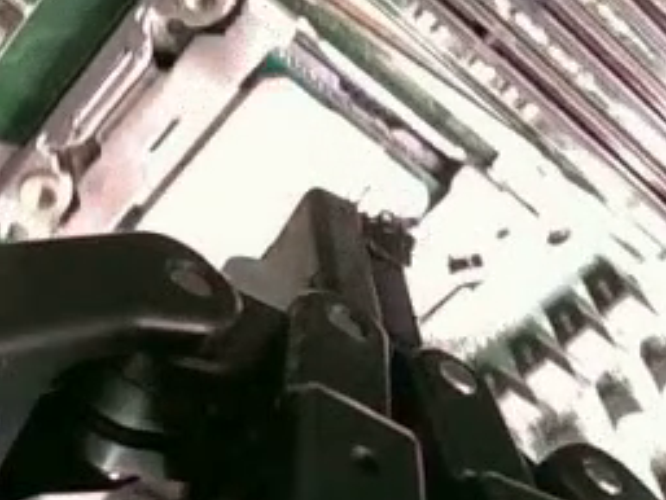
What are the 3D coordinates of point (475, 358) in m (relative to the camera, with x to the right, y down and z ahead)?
(0.029, 0.023, 0.214)

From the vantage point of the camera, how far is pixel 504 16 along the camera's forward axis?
0.173 metres

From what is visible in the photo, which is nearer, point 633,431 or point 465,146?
point 465,146

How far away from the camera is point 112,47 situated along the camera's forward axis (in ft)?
0.553

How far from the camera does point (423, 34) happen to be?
17.4 centimetres

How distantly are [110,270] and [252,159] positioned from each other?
0.246 ft

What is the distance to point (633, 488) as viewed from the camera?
0.119 meters

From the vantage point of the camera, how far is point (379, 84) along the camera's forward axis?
0.581ft

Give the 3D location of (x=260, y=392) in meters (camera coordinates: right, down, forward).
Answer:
(-0.008, 0.016, 0.112)

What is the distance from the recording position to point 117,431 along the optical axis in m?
0.107

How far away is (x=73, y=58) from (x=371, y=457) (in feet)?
0.350

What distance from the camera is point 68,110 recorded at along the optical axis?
0.173 m

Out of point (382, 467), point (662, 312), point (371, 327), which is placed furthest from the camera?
point (662, 312)

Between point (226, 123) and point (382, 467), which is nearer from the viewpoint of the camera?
point (382, 467)

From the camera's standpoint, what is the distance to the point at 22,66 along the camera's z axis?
174 millimetres

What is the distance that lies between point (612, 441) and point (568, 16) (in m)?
0.100

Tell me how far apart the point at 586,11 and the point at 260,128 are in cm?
5.7

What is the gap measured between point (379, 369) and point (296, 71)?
72 millimetres

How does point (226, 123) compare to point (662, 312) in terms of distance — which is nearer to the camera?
point (226, 123)

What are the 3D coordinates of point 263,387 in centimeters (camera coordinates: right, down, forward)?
(-0.8, 1.5, 11.2)

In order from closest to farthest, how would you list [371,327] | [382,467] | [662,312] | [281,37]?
[382,467] → [371,327] → [281,37] → [662,312]

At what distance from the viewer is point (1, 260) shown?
0.098 meters

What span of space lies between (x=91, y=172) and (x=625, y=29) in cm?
9.3
